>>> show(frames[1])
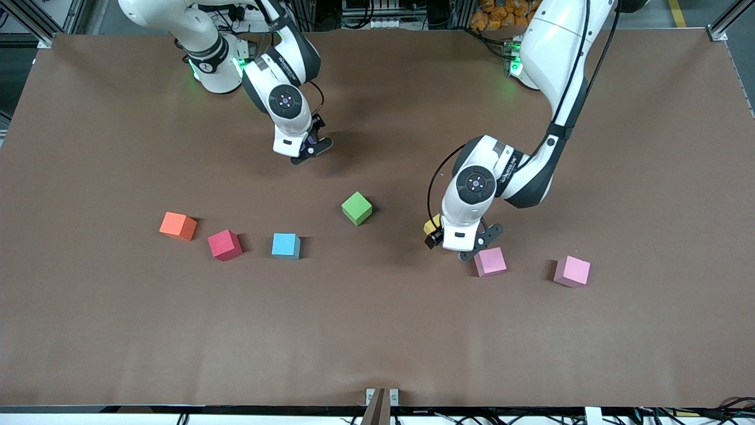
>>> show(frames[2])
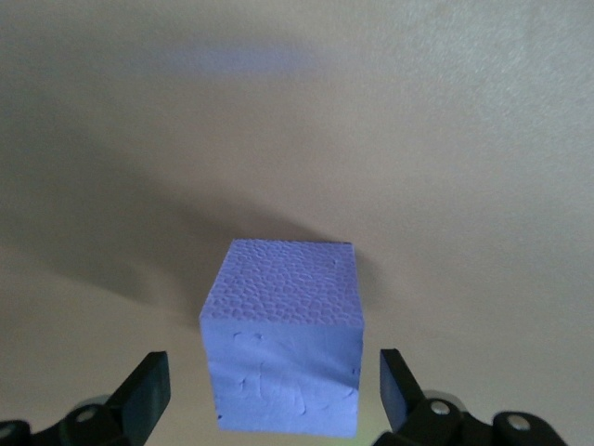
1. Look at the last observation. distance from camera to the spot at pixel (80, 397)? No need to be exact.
23 centimetres
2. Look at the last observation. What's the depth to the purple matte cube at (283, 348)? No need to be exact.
13 centimetres
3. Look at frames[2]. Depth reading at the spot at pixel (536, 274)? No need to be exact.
18 centimetres
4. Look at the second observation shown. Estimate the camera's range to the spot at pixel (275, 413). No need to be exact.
14 centimetres
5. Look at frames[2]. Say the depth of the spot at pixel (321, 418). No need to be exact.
14 centimetres
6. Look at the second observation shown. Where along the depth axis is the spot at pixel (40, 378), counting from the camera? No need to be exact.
23 centimetres
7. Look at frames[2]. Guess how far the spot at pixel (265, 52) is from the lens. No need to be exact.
14 centimetres
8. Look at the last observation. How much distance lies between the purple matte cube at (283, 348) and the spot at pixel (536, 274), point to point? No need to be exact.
13 centimetres
